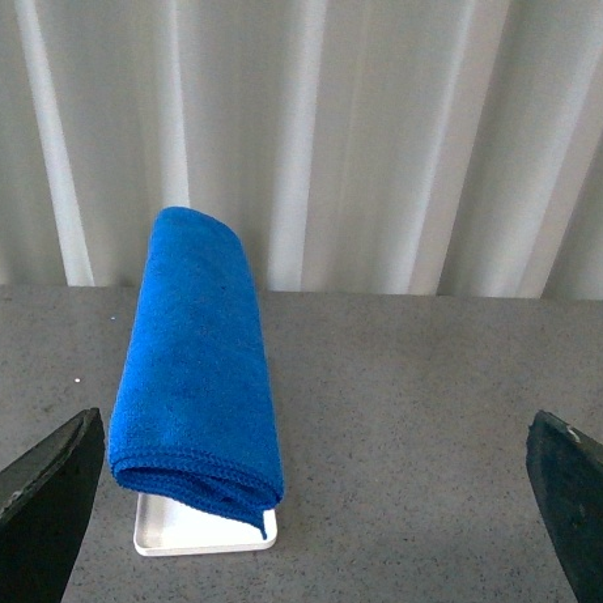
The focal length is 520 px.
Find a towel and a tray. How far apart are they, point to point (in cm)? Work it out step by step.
Towel: pixel (195, 366), depth ≈ 33.5 cm
Tray: pixel (183, 529), depth ≈ 39.5 cm
Difference across the image ≈ 12.9 cm
Depth difference = 39.5 − 33.5 = 6.0 cm
Distance = √(difference across the image² + depth difference²) = √(12.9² + 6.0²) = 14.2 cm
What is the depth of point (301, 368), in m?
0.583
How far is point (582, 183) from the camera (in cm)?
68.2
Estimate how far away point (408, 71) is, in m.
0.598
